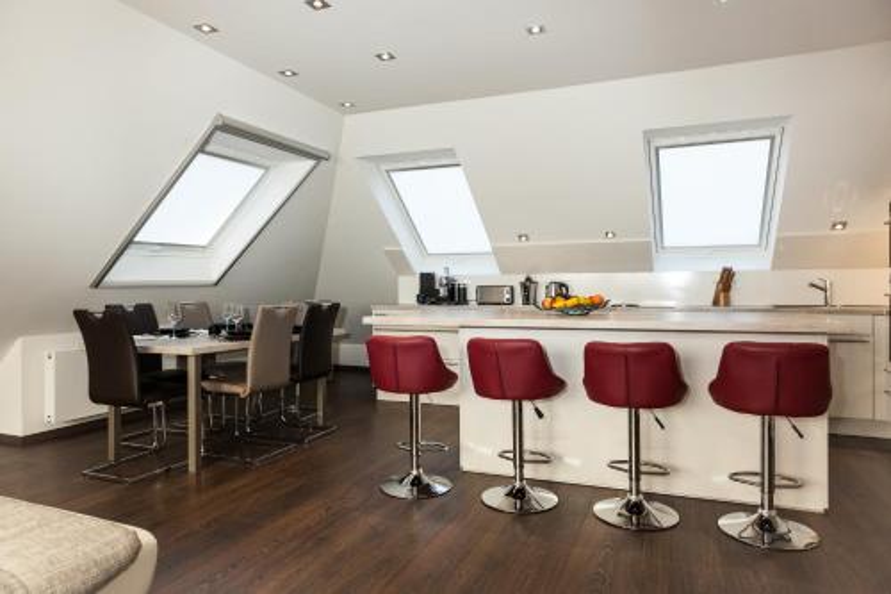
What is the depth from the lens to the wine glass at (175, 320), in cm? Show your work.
Opposite edges: (171, 302), (178, 337)
Physical span parallel to the image plane ≈ 26.5 cm
Span in pixels = √((178 − 171)² + (337 − 302)²) = 36 px
Focal length ≈ 610 px
Distance from the camera = focal length × physical span / span in pixels = 610 × 26.5 / 36 = 449.0 cm
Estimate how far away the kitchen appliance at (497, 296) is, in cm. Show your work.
Opposite edges: (475, 295), (514, 295)
Physical span parallel to the image plane ≈ 40.4 cm
Span in pixels = 514 − 475 = 39 px
Distance from the camera = focal length × physical span / span in pixels = 610 × 40.4 / 39 = 631.9 cm
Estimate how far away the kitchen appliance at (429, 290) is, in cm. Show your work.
Opposite edges: (428, 272), (428, 304)
Physical span parallel to the image plane ≈ 34.3 cm
Span in pixels = 304 − 272 = 32 px
Distance from the camera = focal length × physical span / span in pixels = 610 × 34.3 / 32 = 653.8 cm
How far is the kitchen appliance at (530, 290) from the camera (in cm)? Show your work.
Opposite edges: (529, 275), (528, 305)
Physical span parallel to the image plane ≈ 30.0 cm
Span in pixels = √((529 − 528)² + (305 − 275)²) = 30 px
Distance from the camera = focal length × physical span / span in pixels = 610 × 30.0 / 30 = 610.0 cm
